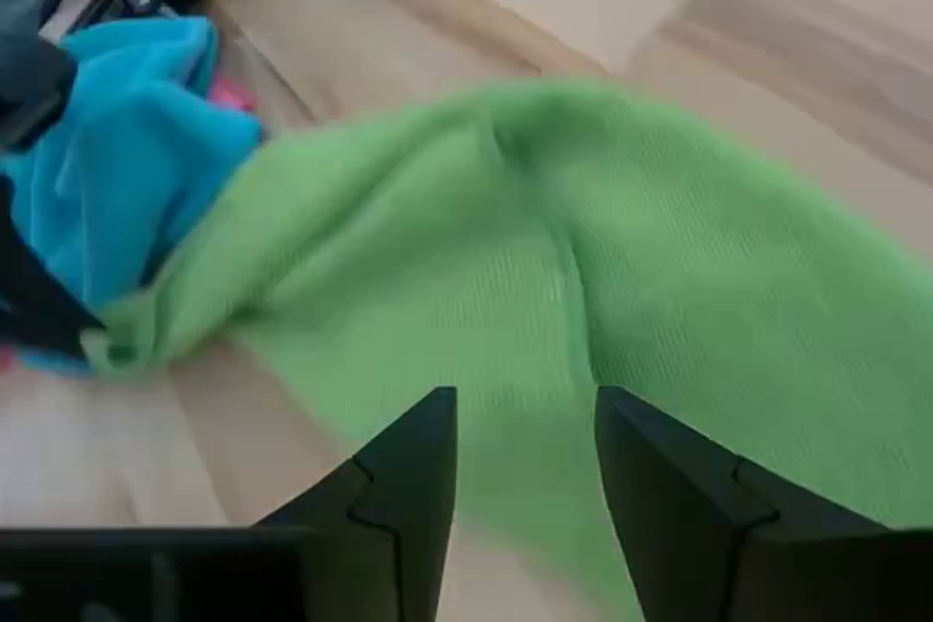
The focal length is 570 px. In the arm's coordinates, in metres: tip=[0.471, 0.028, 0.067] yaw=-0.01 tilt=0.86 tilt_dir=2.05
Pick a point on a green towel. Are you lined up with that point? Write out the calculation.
Green towel: pixel (523, 243)
Where the gripper would land if lowered vertically: (634, 449)
Error right in the picture ~ -0.031 m
Error up in the picture ~ 0.073 m
Picture right, in the arm's axes = (cos(yaw), sin(yaw)) = (cos(-0.01), sin(-0.01)) = (1.000, -0.010)
Picture up, in the arm's axes = (-sin(yaw), cos(yaw)) = (0.010, 1.000)
Move = error right * picture right + error up * picture up = -0.031 * (1.000, -0.010) + 0.073 * (0.010, 1.000) = (-0.030, 0.073) m
Target = tip + move = (0.471, 0.028) + (-0.030, 0.073) = (0.441, 0.101) m
Distance to move = sqrt((-0.030)**2 + 0.073**2) = 0.079 m
Lined up (within 0.02 m)? 0.079 >= 0.02, so no
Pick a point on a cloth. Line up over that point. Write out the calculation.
Cloth: pixel (119, 177)
Where the gripper would land if lowered vertically: (634, 449)
Error right in the picture ~ -0.218 m
Error up in the picture ~ 0.133 m
Picture right, in the arm's axes = (cos(yaw), sin(yaw)) = (cos(-0.01), sin(-0.01)) = (1.000, -0.010)
Picture up, in the arm's axes = (-sin(yaw), cos(yaw)) = (0.010, 1.000)
Move = error right * picture right + error up * picture up = -0.218 * (1.000, -0.010) + 0.133 * (0.010, 1.000) = (-0.217, 0.135) m
Target = tip + move = (0.471, 0.028) + (-0.217, 0.135) = (0.254, 0.163) m
Distance to move = sqrt((-0.217)**2 + 0.135**2) = 0.256 m
Lined up before moving (within 0.02 m)? 0.256 >= 0.02, so no
